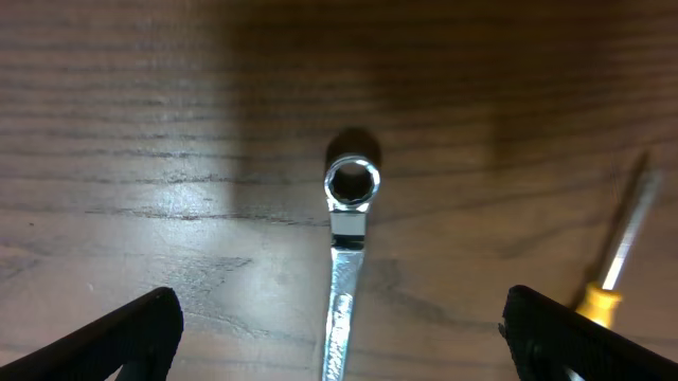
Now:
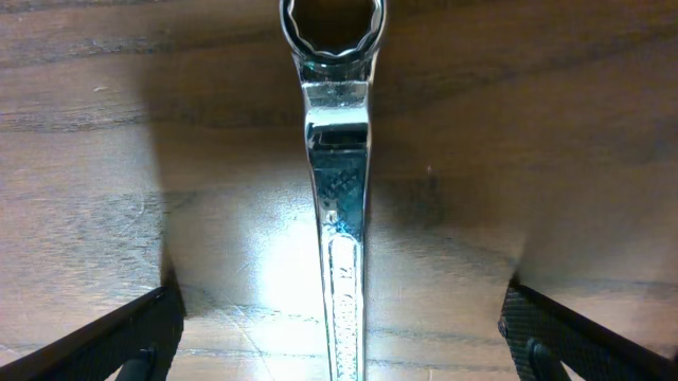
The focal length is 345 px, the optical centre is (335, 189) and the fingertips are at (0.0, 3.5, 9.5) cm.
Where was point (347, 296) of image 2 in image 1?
[340, 328]
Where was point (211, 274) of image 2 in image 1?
[249, 310]
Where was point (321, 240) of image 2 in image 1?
[330, 295]
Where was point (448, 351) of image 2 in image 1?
[399, 367]
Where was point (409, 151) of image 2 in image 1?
[383, 244]
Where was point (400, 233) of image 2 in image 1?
[374, 290]
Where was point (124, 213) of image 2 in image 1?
[200, 268]
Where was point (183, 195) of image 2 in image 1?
[244, 260]
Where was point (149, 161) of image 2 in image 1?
[227, 239]
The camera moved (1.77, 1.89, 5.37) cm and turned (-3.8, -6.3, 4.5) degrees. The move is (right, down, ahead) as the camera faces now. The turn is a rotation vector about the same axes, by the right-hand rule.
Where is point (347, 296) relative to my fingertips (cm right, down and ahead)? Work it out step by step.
Same point in image 1: (340, 328)
Lens distortion: small
With the camera's turn undone = (340, 328) rotated by (3.8, 6.3, -4.5) degrees = (387, 301)
Parallax in x = 387 − 347 = 40 px
Pixels from centre = 387 − 335 = 52 px
Depth = (focal length × move right − pixels from centre × move ahead) / parallax = (345 × 1.77 − 52 × 5.37) / 40 = (610.65 − 279.24) / 40 = 331.41 / 40 = 8.3 cm
Right of the camera = (x − centre x) × depth / focal length = (347 − 335) × 8.3 / 345 = 0.3 cm
Down from the camera = (y − centre y) × depth / focal length = (296 − 189) × 8.3 / 345 = 2.6 cm
Offset = (right, down, depth) − fingertips = (0.3, 2.6, 8.3) − (0.0, 3.5, 9.5) = (0.3, -0.9, -1.2) cm
If I closed now, would that point be between the fingertips? maybe
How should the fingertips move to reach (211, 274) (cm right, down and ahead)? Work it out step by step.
Same point in image 1: (249, 310)
Lens distortion: small
With the camera's turn undone = (249, 310) rotated by (3.8, 6.3, -4.5) degrees = (298, 287)
Parallax in x = 298 − 211 = 87 px
Pixels from centre = 298 − 335 = -37 px
Depth = (focal length × move right − pixels from centre × move ahead) / parallax = (345 × 1.77 − (-37) × 5.37) / 87 = (610.65 − (-198.69)) / 87 = 809.34 / 87 = 9.3 cm
Right of the camera = (x − centre x) × depth / focal length = (211 − 335) × 9.3 / 345 = -3.3 cm
Down from the camera = (y − centre y) × depth / focal length = (274 − 189) × 9.3 / 345 = 2.3 cm
Offset = (right, down, depth) − fingertips = (-3.3, 2.3, 9.3) − (0.0, 3.5, 9.5) = (-3.3, -1.2, -0.2) cm
If I closed now, would that point be between the fingertips? maybe
